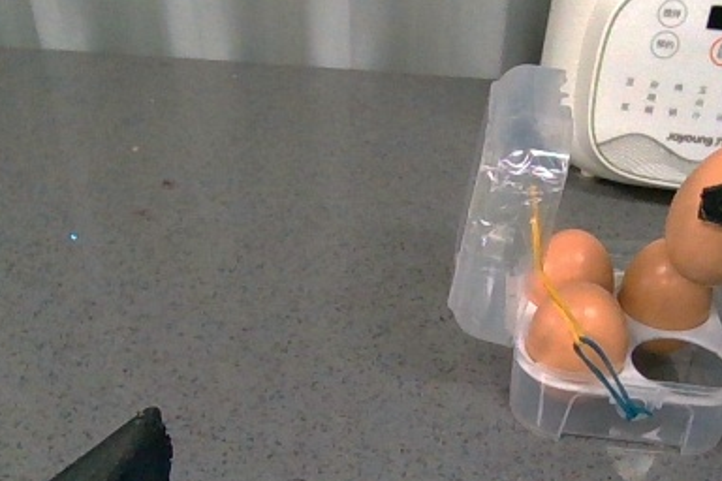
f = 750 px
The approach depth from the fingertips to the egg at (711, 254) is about 17 centimeters.
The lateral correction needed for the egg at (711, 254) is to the right.
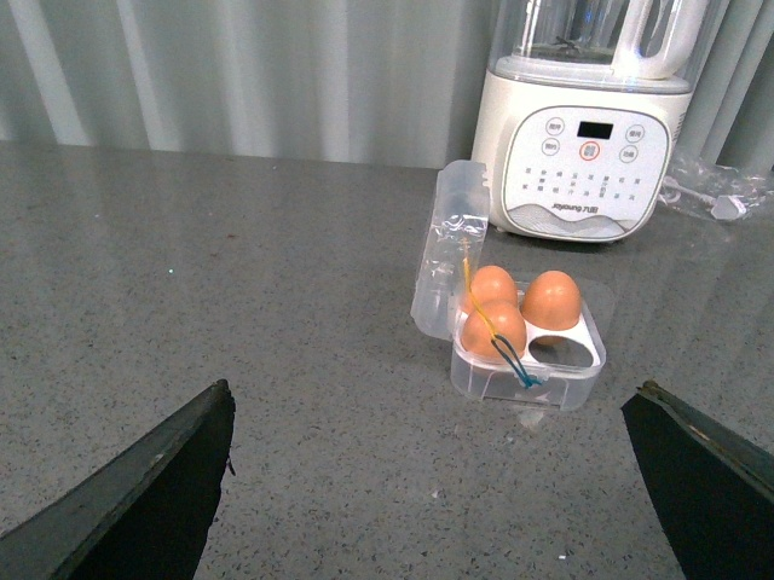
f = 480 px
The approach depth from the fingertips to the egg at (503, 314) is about 19 centimeters.
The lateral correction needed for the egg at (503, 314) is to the right.
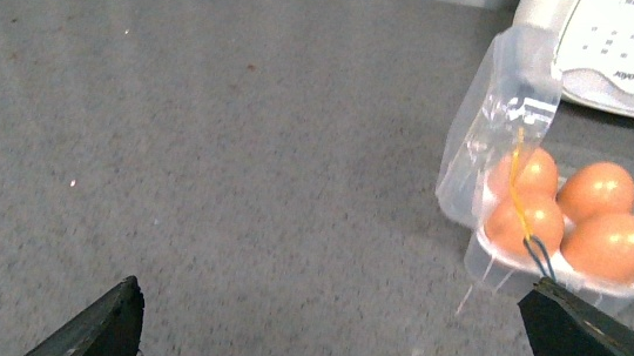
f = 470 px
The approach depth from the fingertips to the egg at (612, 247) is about 13 centimeters.
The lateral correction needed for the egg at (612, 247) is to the right.
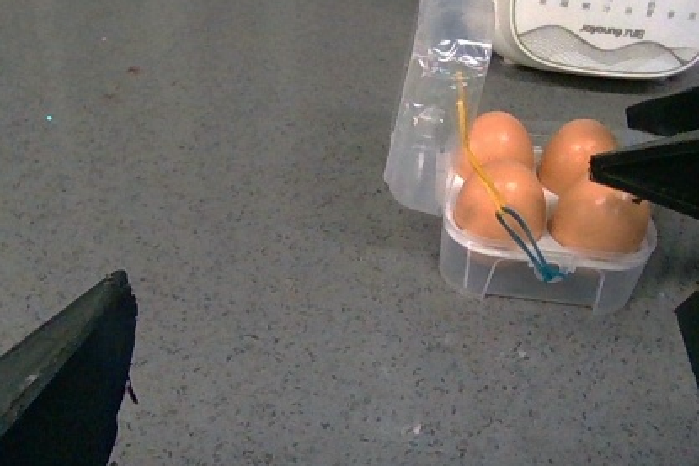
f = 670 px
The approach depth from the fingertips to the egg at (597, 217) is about 17 centimeters.
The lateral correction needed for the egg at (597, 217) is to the right.
